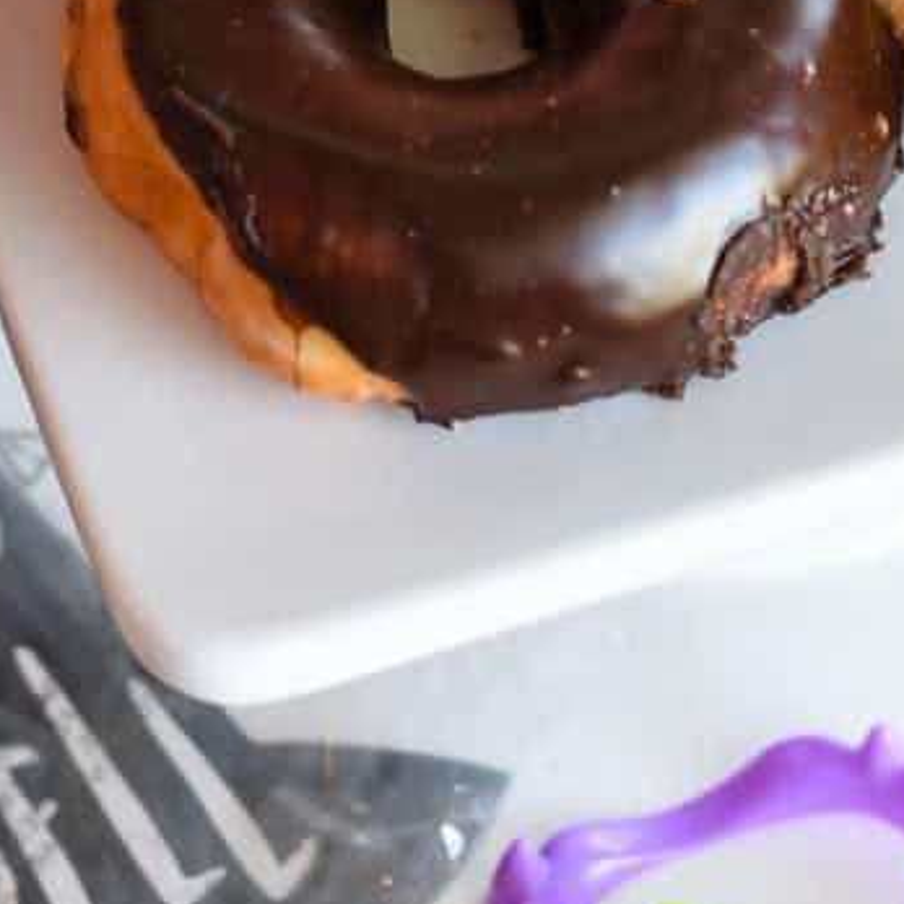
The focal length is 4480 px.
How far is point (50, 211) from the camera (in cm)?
46.5
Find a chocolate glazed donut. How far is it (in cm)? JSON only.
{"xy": [528, 162], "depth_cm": 43.8}
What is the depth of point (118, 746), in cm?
50.8
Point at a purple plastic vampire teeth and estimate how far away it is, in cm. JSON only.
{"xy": [702, 824], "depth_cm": 48.9}
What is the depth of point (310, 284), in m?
0.438
